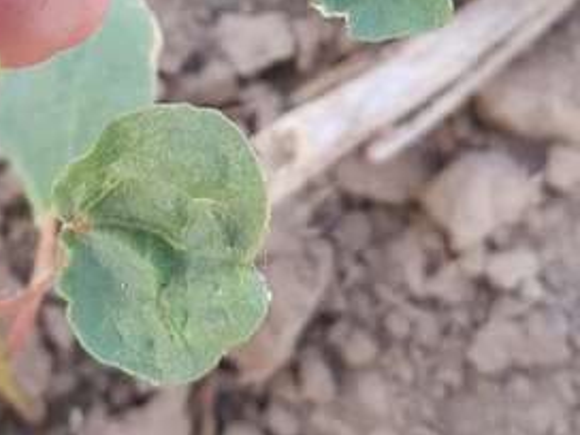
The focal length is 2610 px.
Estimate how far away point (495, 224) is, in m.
0.341
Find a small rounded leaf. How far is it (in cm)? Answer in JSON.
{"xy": [165, 242], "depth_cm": 25.6}
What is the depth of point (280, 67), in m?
0.360
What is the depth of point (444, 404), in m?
0.334
